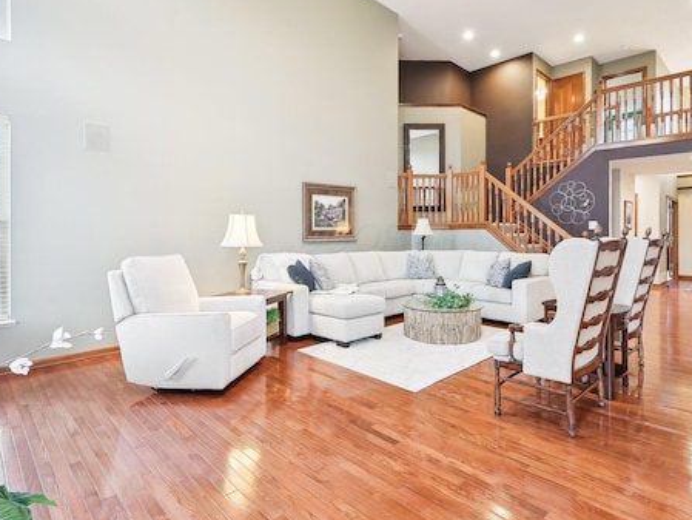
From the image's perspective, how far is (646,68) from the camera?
7997mm

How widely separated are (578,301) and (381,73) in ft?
19.1

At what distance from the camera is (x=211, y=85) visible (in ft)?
16.6

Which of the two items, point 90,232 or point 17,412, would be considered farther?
point 90,232

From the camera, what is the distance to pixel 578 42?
25.5 feet

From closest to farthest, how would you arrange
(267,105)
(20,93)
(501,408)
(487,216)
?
(501,408)
(20,93)
(267,105)
(487,216)

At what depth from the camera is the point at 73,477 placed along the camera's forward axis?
7.67 feet

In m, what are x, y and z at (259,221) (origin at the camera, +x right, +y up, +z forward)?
(-1.07, 0.51, 5.61)

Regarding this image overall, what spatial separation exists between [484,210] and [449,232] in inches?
28.3

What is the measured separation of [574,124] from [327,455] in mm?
7399

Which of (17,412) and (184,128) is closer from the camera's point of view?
(17,412)

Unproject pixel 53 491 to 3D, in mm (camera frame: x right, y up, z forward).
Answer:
(-1336, -1065, 2221)

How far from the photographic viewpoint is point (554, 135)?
7.33 metres

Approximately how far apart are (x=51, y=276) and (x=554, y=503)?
14.3 ft

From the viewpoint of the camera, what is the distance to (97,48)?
14.1ft

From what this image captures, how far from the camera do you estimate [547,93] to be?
897 cm

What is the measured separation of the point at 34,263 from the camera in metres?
4.11

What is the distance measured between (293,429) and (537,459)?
142 centimetres

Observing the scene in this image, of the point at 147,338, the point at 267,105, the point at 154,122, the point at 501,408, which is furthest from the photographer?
the point at 267,105

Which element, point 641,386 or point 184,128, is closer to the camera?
point 641,386

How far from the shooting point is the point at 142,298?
3.53m

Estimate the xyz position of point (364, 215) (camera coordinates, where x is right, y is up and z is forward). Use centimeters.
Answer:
(34, 74, 685)

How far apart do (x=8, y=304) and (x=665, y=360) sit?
19.2 feet
